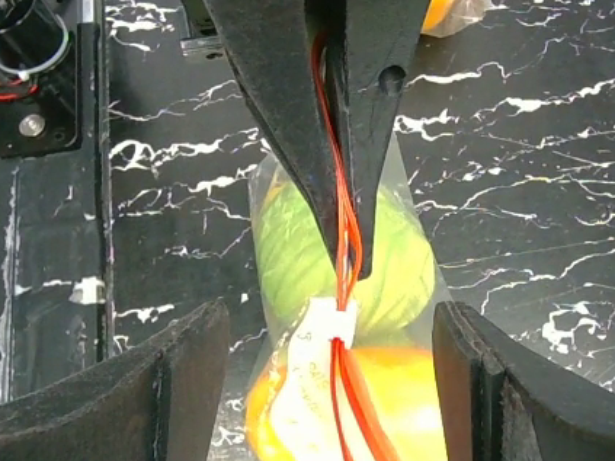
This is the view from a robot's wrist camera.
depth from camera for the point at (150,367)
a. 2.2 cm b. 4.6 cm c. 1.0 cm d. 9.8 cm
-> d
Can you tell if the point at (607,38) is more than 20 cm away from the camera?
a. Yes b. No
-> a
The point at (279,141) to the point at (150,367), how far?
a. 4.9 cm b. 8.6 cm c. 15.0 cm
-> b
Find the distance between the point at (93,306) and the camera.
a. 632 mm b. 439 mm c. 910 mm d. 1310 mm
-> b
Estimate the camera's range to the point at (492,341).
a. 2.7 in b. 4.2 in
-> b
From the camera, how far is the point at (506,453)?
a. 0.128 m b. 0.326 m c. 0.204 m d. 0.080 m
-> d
